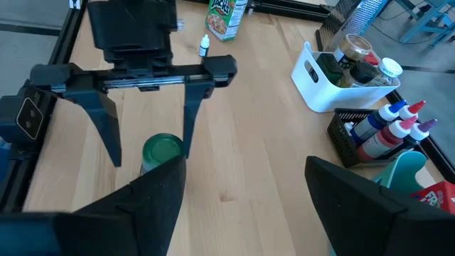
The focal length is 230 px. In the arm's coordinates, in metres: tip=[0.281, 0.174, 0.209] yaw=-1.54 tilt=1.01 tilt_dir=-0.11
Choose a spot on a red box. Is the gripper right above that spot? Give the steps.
Red box: pixel (436, 195)
Where the gripper would land: (196, 246)
Error right in the image ~ 0.290 m
Error up in the image ~ 0.051 m
Image right, in the arm's axes = (cos(yaw), sin(yaw)) = (cos(-1.54), sin(-1.54)) = (0.031, -1.000)
Image up, in the arm's axes = (-sin(yaw), cos(yaw)) = (1.000, 0.031)
Move = error right * image right + error up * image up = 0.290 * (0.031, -1.000) + 0.051 * (1.000, 0.031) = (0.060, -0.288) m
Target = tip + move = (0.281, 0.174) + (0.060, -0.288) = (0.341, -0.114) m
Length of the move = sqrt(0.060**2 + (-0.288)**2) = 0.294 m
Lined up (within 0.02 m)? 0.294 >= 0.02, so no
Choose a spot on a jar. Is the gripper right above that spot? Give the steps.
Jar: pixel (359, 75)
Where the gripper would land: (196, 246)
Error right in the image ~ 0.274 m
Error up in the image ~ 0.283 m
Image right, in the arm's axes = (cos(yaw), sin(yaw)) = (cos(-1.54), sin(-1.54)) = (0.031, -1.000)
Image up, in the arm's axes = (-sin(yaw), cos(yaw)) = (1.000, 0.031)
Move = error right * image right + error up * image up = 0.274 * (0.031, -1.000) + 0.283 * (1.000, 0.031) = (0.291, -0.265) m
Target = tip + move = (0.281, 0.174) + (0.291, -0.265) = (0.572, -0.091) m
Length of the move = sqrt(0.291**2 + (-0.265)**2) = 0.394 m
Lined up (within 0.02 m)? 0.394 >= 0.02, so no
